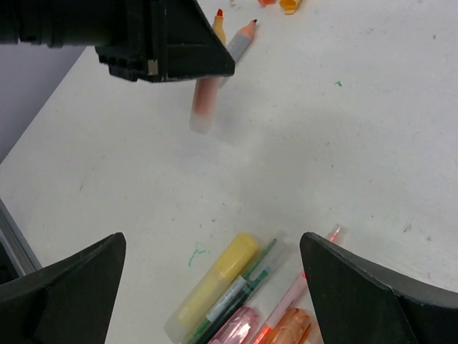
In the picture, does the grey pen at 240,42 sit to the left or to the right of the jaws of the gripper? right
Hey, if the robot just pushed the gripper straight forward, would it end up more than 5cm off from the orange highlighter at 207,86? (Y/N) N.
